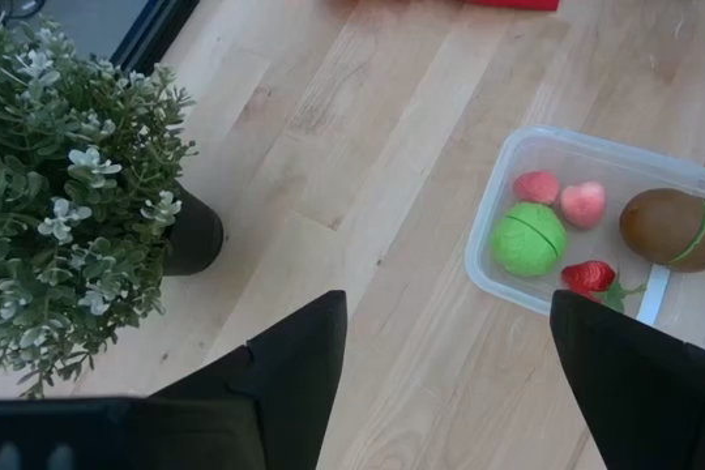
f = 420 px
> With fingertips that can travel 87mm in a straight line, would the gripper fail to reach the strawberry near <589, 276>? True or false?
True.
> Will a move to the left bring the gripper farther from the green ball near <528, 238>? True or false?
True.
